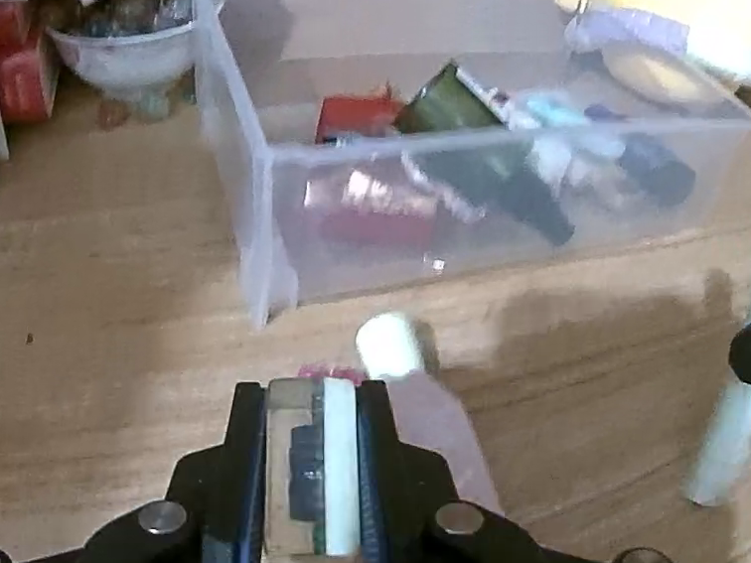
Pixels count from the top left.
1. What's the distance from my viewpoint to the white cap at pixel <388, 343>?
~20.6 centimetres
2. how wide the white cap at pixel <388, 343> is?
~2.1 centimetres
